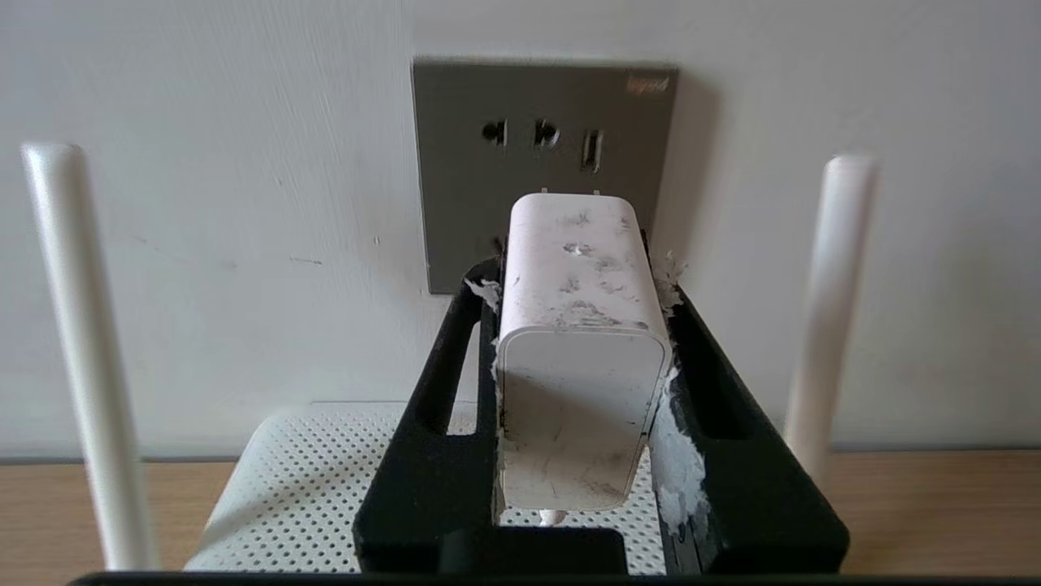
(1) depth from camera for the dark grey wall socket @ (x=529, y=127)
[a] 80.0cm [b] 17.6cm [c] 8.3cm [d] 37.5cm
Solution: b
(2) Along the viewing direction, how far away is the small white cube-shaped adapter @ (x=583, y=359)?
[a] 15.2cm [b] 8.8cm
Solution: b
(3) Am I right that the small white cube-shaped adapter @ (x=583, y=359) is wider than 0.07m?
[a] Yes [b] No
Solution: b
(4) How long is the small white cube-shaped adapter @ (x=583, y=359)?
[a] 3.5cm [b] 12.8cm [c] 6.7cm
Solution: c
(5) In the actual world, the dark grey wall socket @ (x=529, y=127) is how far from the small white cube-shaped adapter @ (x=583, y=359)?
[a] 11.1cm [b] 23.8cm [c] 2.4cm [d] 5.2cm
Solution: a
